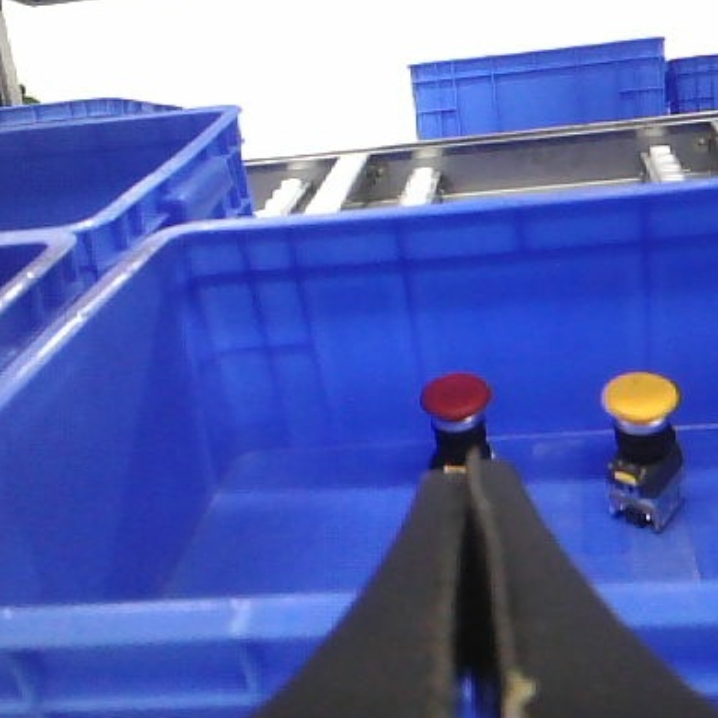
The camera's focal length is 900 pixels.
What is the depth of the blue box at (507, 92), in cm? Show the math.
Actual size ≈ 42.1 cm
Endpoints: (417, 103), (662, 75)
Size in the image = √((662 - 417)² + (103 - 75)²) = 247 px
Depth = focal length · actual size / size in the image = 900 · 42.1 / 247 = 153.4 cm
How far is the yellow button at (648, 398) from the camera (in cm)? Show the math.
Actual size ≈ 3.9 cm
Endpoints: (602, 398), (680, 398)
Size in the image = 680 - 602 = 78 px
Depth = focal length · actual size / size in the image = 900 · 3.9 / 78 = 45.0 cm
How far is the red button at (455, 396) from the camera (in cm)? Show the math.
Actual size ≈ 3.6 cm
Endpoints: (427, 411), (485, 382)
Size in the image = √((485 - 427)² + (411 - 382)²) = 65 px
Depth = focal length · actual size / size in the image = 900 · 3.6 / 65 = 49.8 cm
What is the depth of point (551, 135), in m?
1.192
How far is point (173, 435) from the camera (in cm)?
51.0
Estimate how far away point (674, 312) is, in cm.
53.0
